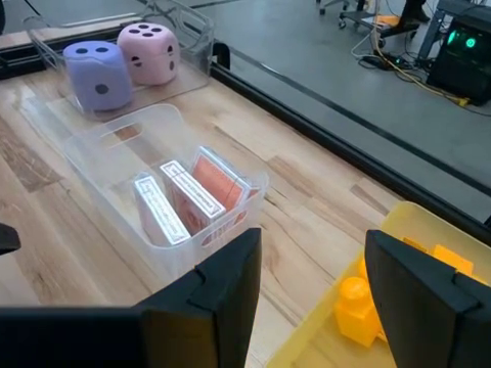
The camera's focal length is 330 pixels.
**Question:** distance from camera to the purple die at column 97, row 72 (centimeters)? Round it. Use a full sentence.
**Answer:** Measured from the camera, the purple die at column 97, row 72 is 48 cm away.

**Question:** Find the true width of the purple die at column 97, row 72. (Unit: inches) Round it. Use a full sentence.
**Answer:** A gripper closing on the purple die at column 97, row 72 needs an opening of about 3 in.

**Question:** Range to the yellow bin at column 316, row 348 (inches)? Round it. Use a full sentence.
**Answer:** From the lens, the yellow bin at column 316, row 348 is about 12 in away.

